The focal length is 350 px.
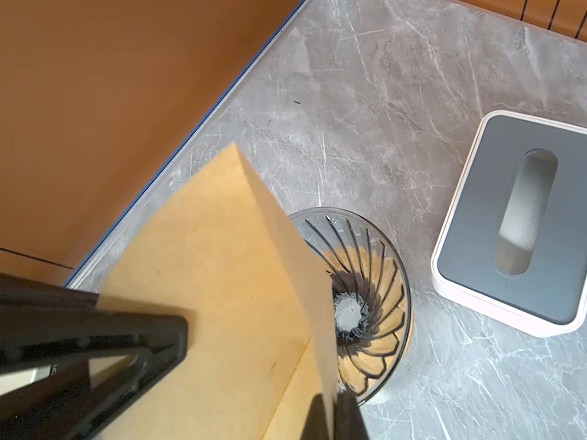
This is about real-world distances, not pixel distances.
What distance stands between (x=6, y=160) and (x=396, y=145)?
457 millimetres

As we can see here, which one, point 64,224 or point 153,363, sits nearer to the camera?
point 153,363

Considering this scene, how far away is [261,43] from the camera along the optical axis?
24.13 inches

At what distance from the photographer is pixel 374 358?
0.243m

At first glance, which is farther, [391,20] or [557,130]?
[391,20]

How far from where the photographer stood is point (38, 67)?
430 mm

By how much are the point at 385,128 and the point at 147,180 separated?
381 millimetres

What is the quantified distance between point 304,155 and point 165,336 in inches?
14.63

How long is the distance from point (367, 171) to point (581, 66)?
0.279m

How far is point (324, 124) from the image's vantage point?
1.554ft

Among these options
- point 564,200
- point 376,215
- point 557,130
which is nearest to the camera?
point 564,200

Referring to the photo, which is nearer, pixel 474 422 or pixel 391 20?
pixel 474 422

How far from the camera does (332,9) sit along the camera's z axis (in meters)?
0.540

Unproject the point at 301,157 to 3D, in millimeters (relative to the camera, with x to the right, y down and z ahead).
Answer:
(14, -79, 469)

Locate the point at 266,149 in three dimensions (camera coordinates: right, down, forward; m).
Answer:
(-0.033, -0.091, 0.492)

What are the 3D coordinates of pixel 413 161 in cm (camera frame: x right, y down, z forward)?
(14.6, -6.6, 41.0)

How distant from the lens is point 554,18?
409mm

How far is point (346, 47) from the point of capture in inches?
19.90

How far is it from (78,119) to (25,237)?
16.4 centimetres

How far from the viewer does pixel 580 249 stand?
0.879ft

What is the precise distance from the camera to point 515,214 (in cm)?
29.6

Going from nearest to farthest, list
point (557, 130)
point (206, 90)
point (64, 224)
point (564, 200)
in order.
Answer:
point (564, 200) → point (557, 130) → point (64, 224) → point (206, 90)

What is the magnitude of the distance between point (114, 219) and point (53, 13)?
275mm
